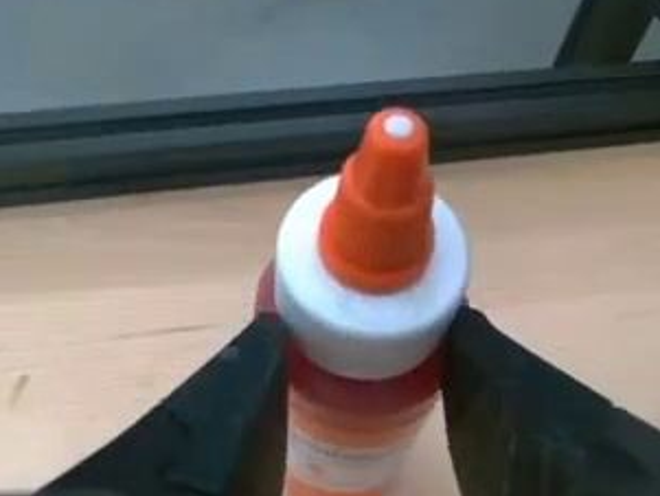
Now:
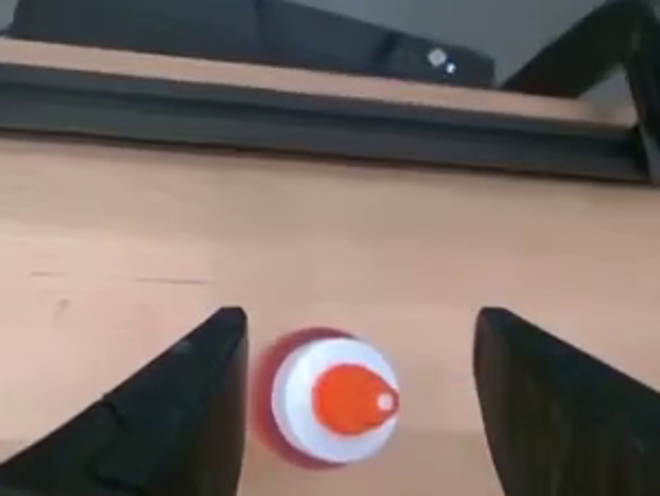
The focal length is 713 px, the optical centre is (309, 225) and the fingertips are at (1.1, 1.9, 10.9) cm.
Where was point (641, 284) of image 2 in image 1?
out of view
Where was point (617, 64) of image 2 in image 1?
[651, 17]
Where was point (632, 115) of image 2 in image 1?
out of view
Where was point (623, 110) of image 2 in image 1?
out of view
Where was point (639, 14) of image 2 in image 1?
out of view
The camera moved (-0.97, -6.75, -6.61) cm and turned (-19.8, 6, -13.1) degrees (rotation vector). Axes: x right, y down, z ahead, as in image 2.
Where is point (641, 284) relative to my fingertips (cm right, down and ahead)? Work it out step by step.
Same point in image 1: out of view, so can't triangulate
Depth ≈ 29.3 cm
Right of the camera = (x − centre x) × depth / focal length = (641 − 309) × 29.3 / 713 = 13.6 cm
Down from the camera = (y − centre y) × depth / focal length = (284 − 225) × 29.3 / 713 = 2.4 cm
Offset = (right, down, depth) − fingertips = (13.6, 2.4, 29.3) − (1.1, 1.9, 10.9) = (12.5, 0.5, 18.4) cm
Between the fingers? no
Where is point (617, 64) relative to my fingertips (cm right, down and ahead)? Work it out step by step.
Same point in image 1: (651, 17)
Lens distortion: small
Without the rotation = (651, 17) rotated by (19.8, -6, 13.1) degrees = (679, -180)
Disparity in y = -180 − 64 = -244 px
Pixels from centre = -180 − 225 = -405 px
Depth = (focal length × move down − pixels from centre × move ahead) / disparity = (713 × (-6.75) − (-405) × (-6.61)) / (-244) = (-4812.75 − 2677.05) / (-244) = -7489.8 / (-244) = 30.7 cm
Right of the camera = (x − centre x) × depth / focal length = (617 − 309) × 30.7 / 713 = 13.3 cm
Down from the camera = (y − centre y) × depth / focal length = (64 − 225) × 30.7 / 713 = -6.9 cm
Offset = (right, down, depth) − fingertips = (13.3, -6.9, 30.7) − (1.1, 1.9, 10.9) = (12.2, -8.8, 19.8) cm
Between the fingers? no
